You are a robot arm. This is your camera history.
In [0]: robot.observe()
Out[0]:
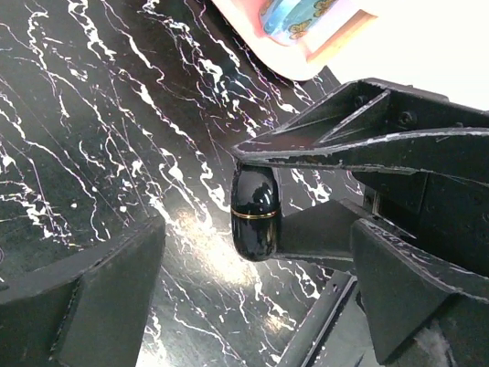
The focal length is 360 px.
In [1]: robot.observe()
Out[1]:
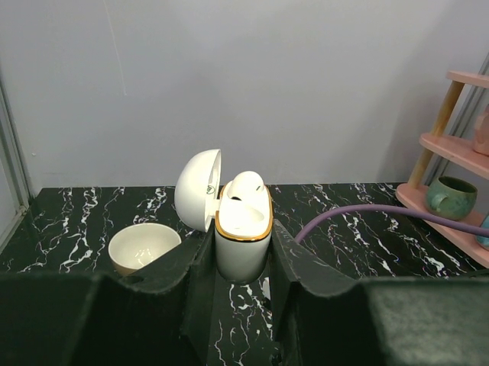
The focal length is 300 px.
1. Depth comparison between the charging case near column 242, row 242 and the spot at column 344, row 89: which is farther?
spot at column 344, row 89
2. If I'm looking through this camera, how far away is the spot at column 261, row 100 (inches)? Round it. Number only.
29
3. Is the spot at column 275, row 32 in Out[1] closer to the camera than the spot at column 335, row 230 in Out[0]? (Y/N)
N
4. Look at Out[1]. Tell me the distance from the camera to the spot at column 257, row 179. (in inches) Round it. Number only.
5
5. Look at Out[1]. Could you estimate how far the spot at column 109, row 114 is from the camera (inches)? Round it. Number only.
26
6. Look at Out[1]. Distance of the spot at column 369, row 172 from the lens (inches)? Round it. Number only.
37
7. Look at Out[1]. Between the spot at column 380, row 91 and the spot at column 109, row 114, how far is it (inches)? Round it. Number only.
27
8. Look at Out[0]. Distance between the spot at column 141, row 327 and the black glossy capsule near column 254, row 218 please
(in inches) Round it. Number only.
2
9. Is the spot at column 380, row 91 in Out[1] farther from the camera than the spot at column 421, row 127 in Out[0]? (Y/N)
Y
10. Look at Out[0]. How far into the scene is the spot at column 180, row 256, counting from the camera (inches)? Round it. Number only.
16
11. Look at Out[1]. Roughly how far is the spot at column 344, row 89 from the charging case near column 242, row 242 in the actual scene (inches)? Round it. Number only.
30
